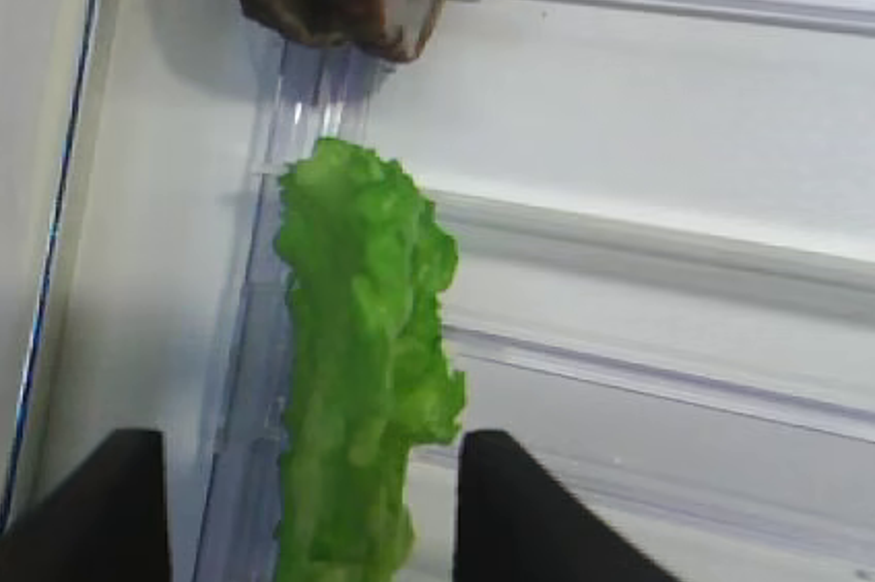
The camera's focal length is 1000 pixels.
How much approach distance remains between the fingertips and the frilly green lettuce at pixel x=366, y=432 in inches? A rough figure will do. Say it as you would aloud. One inch
